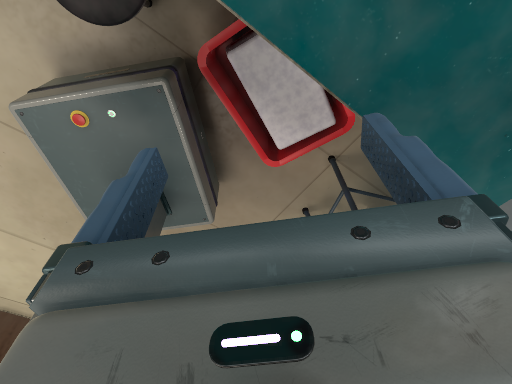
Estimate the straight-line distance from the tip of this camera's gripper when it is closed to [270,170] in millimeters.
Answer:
1049

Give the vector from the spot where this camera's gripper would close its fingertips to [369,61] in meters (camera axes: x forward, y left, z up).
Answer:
(0.089, -0.096, 0.088)

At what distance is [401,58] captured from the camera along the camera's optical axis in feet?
0.822

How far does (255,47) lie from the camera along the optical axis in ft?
2.686

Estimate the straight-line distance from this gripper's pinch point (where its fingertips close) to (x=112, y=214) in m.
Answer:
0.082

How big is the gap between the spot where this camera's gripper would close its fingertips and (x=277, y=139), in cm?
84.7

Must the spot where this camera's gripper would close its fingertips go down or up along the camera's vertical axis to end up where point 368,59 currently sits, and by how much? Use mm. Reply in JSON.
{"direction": "up", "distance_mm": 89}

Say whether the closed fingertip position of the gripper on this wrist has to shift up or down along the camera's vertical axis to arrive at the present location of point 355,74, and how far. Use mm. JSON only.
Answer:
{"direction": "up", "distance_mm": 79}

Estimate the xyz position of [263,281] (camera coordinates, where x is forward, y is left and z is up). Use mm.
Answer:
(64, -2, -20)

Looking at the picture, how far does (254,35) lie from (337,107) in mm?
377

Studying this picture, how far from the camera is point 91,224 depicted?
0.365 feet

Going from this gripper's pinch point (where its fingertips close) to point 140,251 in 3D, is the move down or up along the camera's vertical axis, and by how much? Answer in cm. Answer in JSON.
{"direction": "down", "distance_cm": 4.1}

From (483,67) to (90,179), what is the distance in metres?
0.967

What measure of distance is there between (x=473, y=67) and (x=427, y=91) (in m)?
0.039

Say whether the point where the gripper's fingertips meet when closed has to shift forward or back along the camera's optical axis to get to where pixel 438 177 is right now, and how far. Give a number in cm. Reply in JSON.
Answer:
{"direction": "back", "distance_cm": 6.1}

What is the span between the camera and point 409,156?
114 mm

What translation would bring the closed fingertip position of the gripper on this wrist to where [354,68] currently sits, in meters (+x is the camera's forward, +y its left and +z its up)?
(0.093, -0.084, 0.083)

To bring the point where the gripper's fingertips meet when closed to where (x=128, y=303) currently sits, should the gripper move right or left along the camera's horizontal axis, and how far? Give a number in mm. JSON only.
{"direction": "left", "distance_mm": 31}

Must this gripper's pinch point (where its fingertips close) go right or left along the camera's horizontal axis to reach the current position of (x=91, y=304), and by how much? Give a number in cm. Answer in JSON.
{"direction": "left", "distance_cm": 4.0}

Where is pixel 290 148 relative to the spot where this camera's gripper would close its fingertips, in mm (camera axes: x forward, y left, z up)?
(877, -121, 130)
